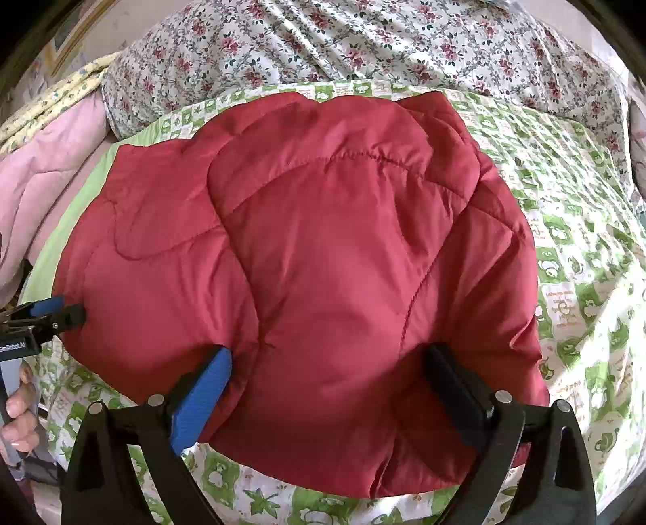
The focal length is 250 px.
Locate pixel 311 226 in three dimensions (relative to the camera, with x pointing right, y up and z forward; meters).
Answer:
(-0.007, 0.021, 0.105)

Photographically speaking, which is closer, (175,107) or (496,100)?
(496,100)

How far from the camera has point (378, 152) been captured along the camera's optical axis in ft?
0.433

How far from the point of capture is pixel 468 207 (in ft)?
0.360

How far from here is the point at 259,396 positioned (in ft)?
0.307

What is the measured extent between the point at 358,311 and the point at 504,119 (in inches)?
20.18

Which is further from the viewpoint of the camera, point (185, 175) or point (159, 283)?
point (185, 175)

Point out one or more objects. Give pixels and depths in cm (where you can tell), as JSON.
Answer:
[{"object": "red padded jacket", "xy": [323, 242], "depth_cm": 10.1}, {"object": "green-and-white patterned sheet", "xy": [585, 282]}, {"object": "floral quilt", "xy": [363, 40]}]

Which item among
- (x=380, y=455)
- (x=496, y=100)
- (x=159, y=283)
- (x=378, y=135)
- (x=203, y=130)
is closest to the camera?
(x=380, y=455)

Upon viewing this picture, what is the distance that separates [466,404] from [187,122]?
721 millimetres

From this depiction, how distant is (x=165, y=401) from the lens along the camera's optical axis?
2.46 inches

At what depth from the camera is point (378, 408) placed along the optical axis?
0.090 m

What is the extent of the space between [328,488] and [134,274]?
147mm

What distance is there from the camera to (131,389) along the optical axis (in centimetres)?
9.9

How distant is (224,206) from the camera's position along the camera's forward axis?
125 mm

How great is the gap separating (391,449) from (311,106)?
0.738ft

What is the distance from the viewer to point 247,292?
4.08 inches

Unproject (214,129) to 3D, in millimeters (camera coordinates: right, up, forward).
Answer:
(-107, 140, 189)
